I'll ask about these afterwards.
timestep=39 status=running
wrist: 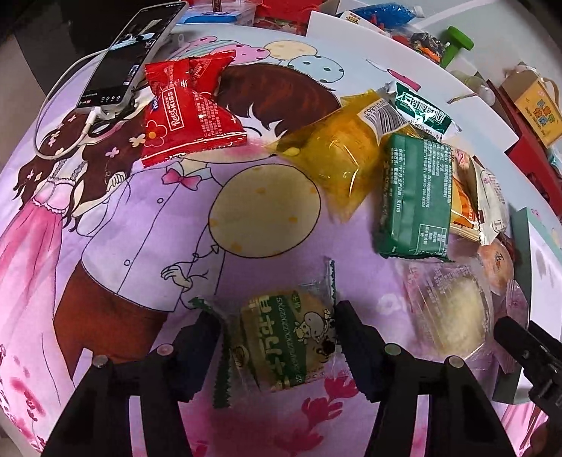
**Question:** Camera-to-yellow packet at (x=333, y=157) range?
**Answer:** 11.7 centimeters

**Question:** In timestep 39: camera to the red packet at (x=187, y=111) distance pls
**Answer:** 12.0 centimeters

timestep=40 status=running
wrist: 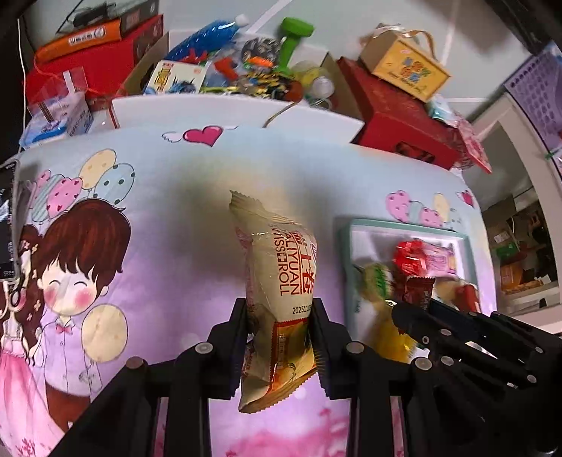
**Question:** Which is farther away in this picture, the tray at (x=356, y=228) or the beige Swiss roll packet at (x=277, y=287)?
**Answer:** the tray

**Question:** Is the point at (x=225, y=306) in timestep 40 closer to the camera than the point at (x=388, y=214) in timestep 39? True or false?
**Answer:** false

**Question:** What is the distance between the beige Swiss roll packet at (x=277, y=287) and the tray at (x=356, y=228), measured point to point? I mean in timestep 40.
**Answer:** 22.8 centimeters

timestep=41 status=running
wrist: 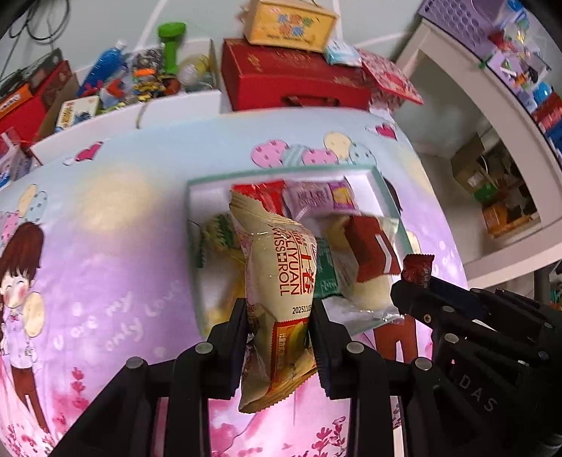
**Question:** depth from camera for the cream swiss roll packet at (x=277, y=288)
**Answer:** 9.1 centimeters

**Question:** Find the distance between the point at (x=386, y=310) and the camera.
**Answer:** 24.3 centimeters

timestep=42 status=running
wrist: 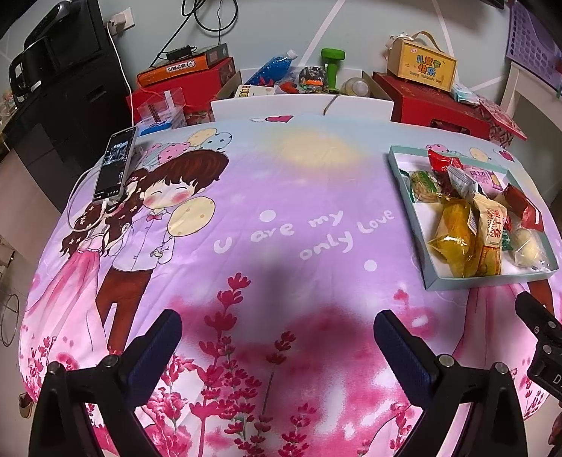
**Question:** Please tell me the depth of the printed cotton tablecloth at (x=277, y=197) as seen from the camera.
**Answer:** 29.0 centimeters

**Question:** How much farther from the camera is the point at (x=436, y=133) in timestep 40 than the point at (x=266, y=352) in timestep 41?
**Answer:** 35.4 centimeters

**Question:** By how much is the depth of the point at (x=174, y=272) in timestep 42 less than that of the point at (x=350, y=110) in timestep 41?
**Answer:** 21.8 centimeters

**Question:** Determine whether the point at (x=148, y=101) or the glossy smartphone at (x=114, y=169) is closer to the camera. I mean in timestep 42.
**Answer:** the glossy smartphone at (x=114, y=169)

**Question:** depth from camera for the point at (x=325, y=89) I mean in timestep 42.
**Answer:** 58.1 centimeters

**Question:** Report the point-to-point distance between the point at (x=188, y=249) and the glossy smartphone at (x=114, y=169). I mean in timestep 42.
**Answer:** 25.1 centimeters

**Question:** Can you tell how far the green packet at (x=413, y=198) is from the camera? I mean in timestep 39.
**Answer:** 11.3 centimeters

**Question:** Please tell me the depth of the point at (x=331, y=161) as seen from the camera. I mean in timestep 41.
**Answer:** 36.6 centimeters

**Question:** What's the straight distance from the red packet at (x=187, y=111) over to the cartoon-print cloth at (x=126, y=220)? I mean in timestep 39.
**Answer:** 7.7 centimeters

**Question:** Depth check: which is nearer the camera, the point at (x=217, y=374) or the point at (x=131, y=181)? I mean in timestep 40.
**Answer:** the point at (x=217, y=374)

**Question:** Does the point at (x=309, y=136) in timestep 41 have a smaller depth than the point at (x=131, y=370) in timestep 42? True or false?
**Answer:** false

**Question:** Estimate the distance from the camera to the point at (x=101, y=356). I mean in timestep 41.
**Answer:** 18.1 centimeters

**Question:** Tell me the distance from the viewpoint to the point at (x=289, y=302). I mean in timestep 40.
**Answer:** 9.2 centimeters

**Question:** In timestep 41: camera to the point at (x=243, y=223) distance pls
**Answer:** 10.3 centimeters

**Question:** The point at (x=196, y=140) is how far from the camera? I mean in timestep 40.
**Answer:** 28.6 centimeters

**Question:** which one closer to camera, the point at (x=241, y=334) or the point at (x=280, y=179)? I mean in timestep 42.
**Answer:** the point at (x=241, y=334)

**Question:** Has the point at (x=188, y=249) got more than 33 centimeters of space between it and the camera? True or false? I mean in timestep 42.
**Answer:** false

